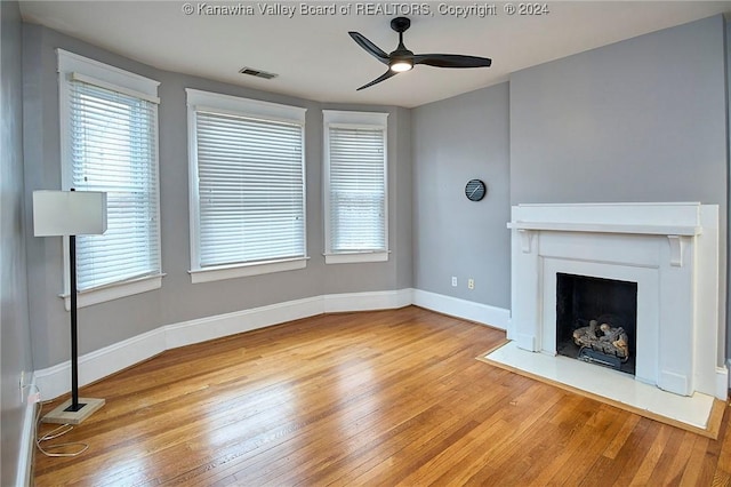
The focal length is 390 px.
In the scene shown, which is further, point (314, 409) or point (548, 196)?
point (548, 196)

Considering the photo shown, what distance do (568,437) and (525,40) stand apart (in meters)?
2.74

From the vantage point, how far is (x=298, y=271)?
15.3 ft

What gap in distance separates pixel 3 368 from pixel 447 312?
159 inches

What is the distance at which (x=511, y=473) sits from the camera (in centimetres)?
197

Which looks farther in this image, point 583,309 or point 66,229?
point 583,309

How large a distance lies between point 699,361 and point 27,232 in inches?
181

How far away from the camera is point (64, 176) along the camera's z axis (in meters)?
2.79

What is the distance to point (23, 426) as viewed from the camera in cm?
201

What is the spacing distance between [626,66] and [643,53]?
13 cm

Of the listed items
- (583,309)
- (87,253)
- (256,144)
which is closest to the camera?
(87,253)

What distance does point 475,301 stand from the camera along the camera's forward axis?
4.48 m

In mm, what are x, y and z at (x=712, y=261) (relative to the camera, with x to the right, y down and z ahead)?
(2330, 119, 2654)

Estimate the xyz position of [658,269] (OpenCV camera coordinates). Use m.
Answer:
(2.09, 0.18, 2.82)

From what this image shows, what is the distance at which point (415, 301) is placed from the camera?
205 inches

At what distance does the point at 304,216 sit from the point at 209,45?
2.07 meters

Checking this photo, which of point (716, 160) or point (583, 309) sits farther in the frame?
point (583, 309)

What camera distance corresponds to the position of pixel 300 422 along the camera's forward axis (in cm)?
245

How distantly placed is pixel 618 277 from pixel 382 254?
2628mm

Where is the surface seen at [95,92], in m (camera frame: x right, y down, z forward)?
(-2.06, -1.15, 3.00)

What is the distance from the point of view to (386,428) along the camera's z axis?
2371mm

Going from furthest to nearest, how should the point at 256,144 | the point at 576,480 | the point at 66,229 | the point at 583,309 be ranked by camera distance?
the point at 256,144, the point at 583,309, the point at 66,229, the point at 576,480

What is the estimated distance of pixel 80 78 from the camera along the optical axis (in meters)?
2.85
